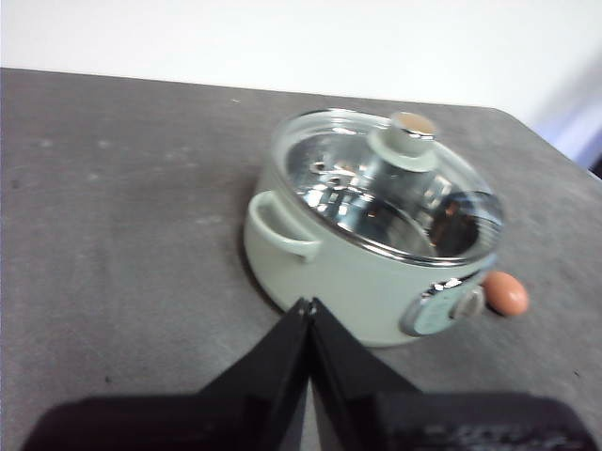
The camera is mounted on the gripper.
the egg at x=508, y=294 depth estimate: 0.50 m
distance camera to the spot at pixel x=225, y=99: 0.74 m
which nearer the spot at pixel x=67, y=77 vs the spot at pixel x=316, y=437: the spot at pixel x=316, y=437
proximity winner the pot at x=357, y=272 vs the spot at pixel x=70, y=68: the pot at x=357, y=272
measured depth of the spot at pixel x=100, y=210: 0.46 m
the egg at x=508, y=294 → the pot at x=357, y=272 length: 0.26 m
